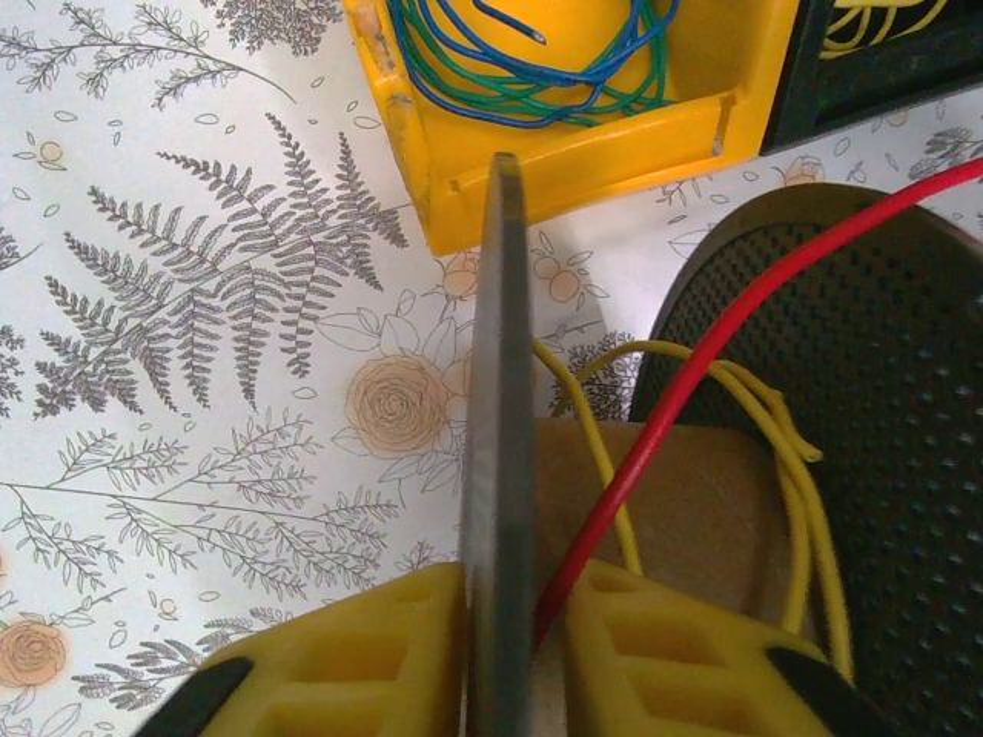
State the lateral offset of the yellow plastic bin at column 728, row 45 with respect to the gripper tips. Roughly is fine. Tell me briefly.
71 mm to the right, roughly.

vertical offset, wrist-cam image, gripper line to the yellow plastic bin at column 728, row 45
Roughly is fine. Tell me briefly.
A correction of 82 mm up.

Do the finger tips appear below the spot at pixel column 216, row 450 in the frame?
Yes.

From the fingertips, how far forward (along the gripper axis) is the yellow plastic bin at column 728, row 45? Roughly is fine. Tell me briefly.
144 mm.

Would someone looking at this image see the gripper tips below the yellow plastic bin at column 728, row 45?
Yes.

